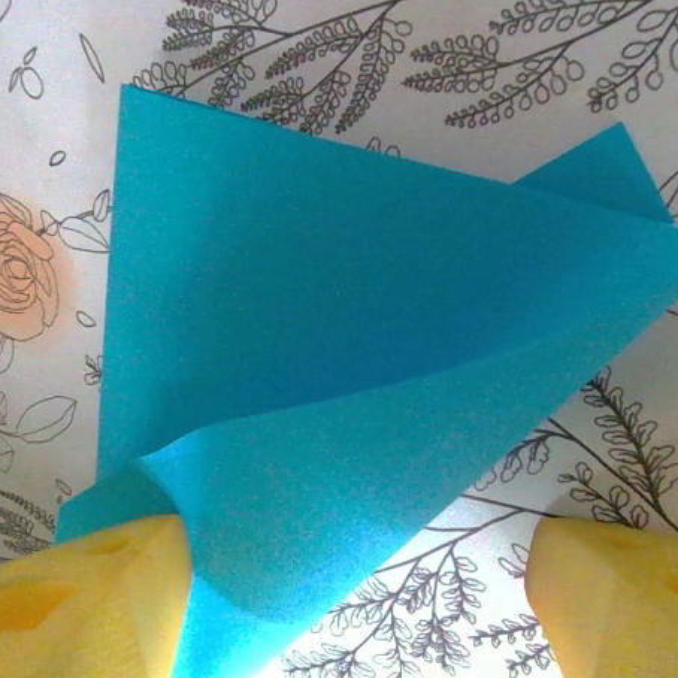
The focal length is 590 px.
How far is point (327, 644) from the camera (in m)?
0.110
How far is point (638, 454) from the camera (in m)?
0.082
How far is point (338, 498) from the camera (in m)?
0.093
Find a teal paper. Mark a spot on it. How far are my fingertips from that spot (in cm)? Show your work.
Where the fingertips would meet: at (370, 541), depth ~ 9.3 cm
Teal paper: at (344, 323), depth ~ 8.7 cm
Forward = object depth - fingertip depth = 8.7 - 9.3 = -0.6 cm
Right of the fingertips ~ -0.4 cm
Down from the fingertips ~ -3.5 cm
Distance = sqrt(forward**2 + right**2 + down**2) = sqrt((-0.6)**2 + (-0.4)**2 + (-3.5)**2) = 3.6 cm
